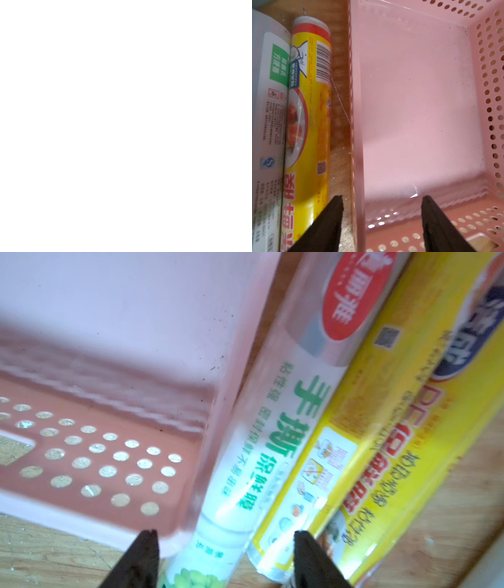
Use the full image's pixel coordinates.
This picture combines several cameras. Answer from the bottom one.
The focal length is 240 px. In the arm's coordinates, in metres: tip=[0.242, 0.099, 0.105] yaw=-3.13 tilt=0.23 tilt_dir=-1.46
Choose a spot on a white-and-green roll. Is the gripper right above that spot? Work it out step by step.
White-and-green roll: at (270, 451)
Where the gripper would land: (234, 483)
Error right in the picture ~ 0.019 m
Error up in the picture ~ 0.019 m
Picture right, in the arm's axes = (cos(yaw), sin(yaw)) = (cos(-3.13), sin(-3.13)) = (-1.000, -0.012)
Picture up, in the arm's axes = (-sin(yaw), cos(yaw)) = (0.012, -1.000)
Move = error right * picture right + error up * picture up = 0.019 * (-1.000, -0.012) + 0.019 * (0.012, -1.000) = (-0.019, -0.019) m
Target = tip + move = (0.242, 0.099) + (-0.019, -0.019) = (0.223, 0.080) m
Distance to move = sqrt((-0.019)**2 + (-0.019)**2) = 0.027 m
Lined up (within 0.02 m)? 0.027 >= 0.02, so no
